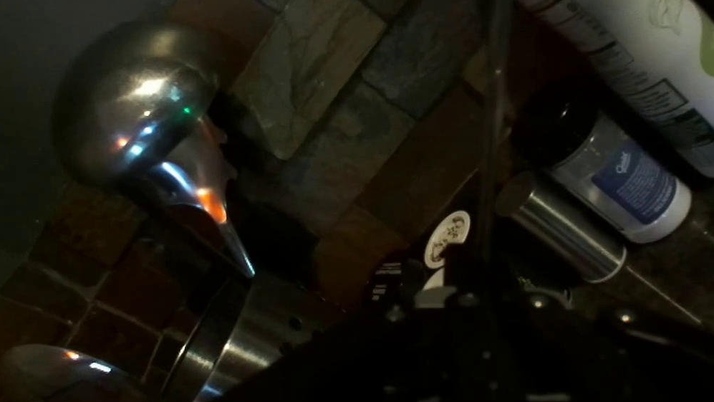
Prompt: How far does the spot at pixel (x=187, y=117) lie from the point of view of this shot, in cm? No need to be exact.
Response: About 24 cm.

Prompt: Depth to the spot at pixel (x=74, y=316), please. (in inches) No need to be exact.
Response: About 13 in.

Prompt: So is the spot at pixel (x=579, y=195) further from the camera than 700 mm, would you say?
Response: No.

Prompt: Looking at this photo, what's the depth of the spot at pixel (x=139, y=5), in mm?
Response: About 289 mm.

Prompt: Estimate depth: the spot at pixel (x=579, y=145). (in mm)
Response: About 271 mm.

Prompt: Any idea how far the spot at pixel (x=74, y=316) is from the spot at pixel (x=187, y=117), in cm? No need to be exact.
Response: About 19 cm.

